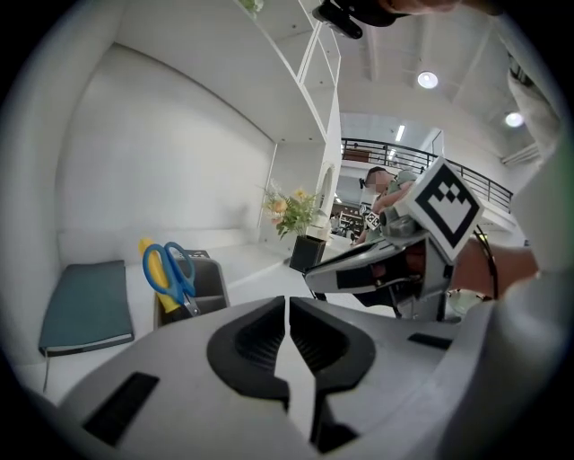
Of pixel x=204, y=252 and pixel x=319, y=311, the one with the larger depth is pixel x=204, y=252.
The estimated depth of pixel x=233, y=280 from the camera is 293 millimeters.
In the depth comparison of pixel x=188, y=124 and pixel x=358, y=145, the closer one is pixel x=188, y=124.
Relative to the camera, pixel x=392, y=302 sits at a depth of 126 millimeters.
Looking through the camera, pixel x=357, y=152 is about 3604 millimeters away.
